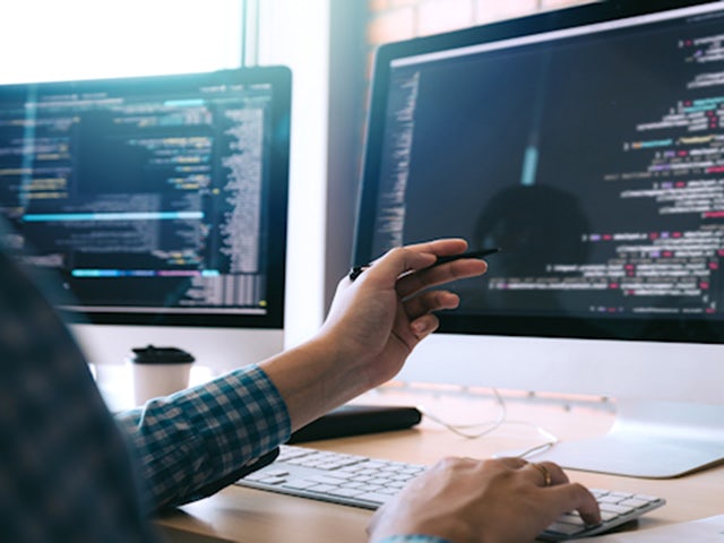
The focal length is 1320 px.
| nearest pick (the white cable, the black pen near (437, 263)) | the black pen |
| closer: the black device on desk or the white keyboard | the white keyboard |
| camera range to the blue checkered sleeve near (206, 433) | 1.06 m |
